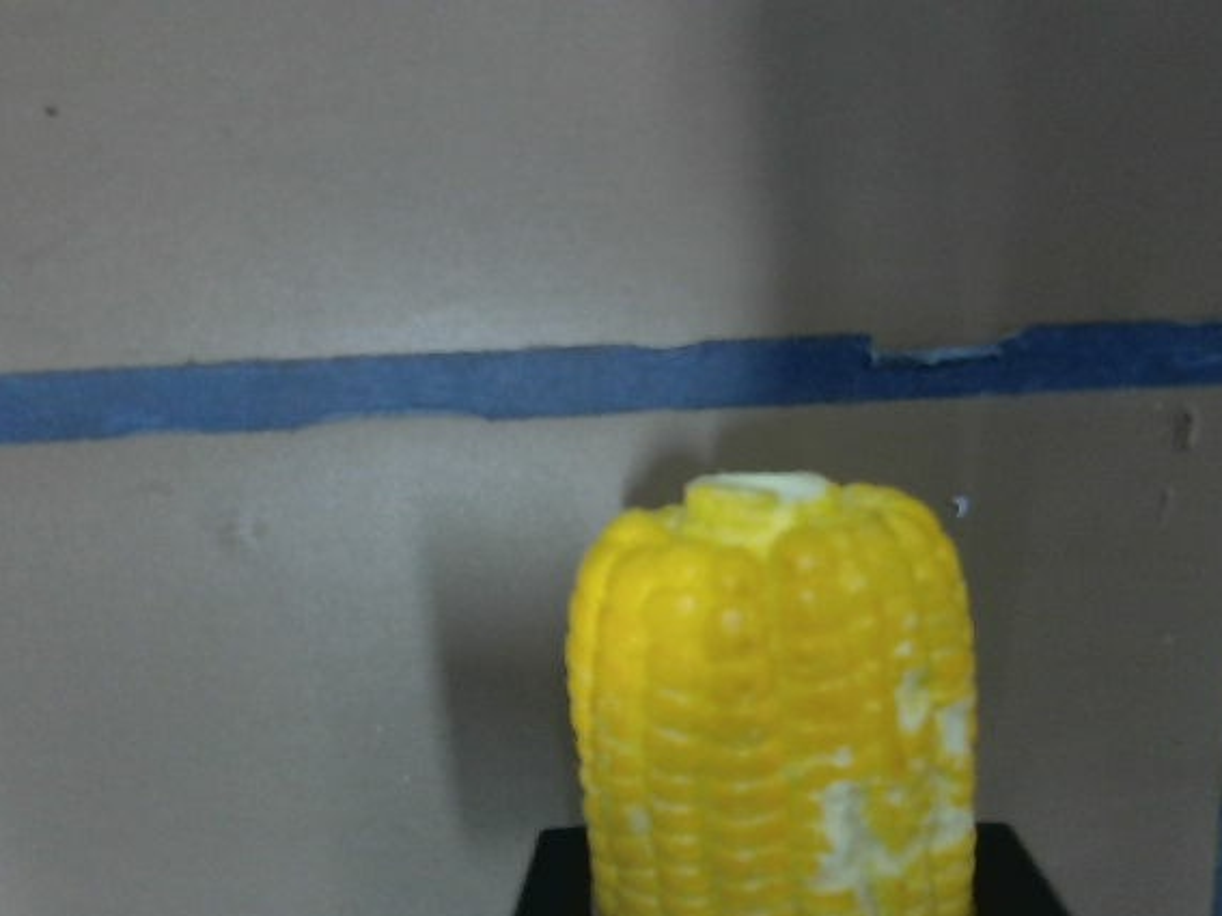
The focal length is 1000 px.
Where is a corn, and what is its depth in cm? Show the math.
Position in the image: (770, 669)
Edges: (580, 754), (970, 754)
Size in pixels = 970 - 580 = 390 px
Actual size ≈ 4.6 cm
Distance from the camera = focal length · actual size / size in pixels = 1000 · 4.6 / 390 = 11.8 cm
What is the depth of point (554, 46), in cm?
13.6
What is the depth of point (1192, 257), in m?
0.15
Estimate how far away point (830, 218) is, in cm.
14.3
